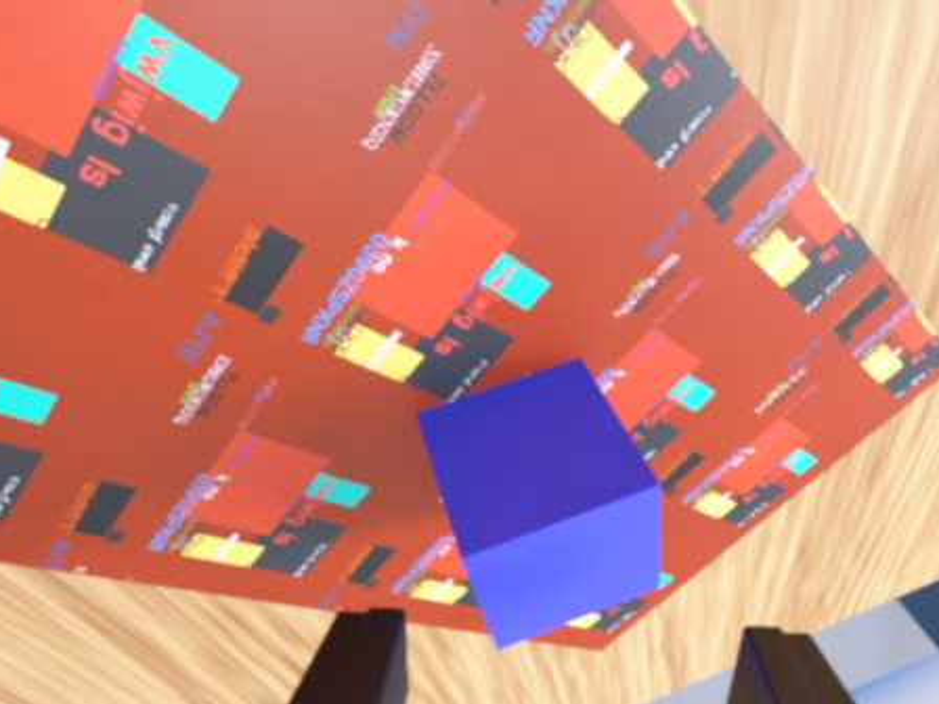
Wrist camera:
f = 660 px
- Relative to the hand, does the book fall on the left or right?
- Left.
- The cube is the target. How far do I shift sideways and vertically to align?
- 0.4 cm left, 2.5 cm up.
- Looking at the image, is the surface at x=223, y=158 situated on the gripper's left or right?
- Left.
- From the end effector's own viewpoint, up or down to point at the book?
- Up.
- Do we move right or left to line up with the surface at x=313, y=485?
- Left.
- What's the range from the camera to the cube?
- 11.0 cm.
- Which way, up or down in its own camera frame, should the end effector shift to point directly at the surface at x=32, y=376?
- Up.
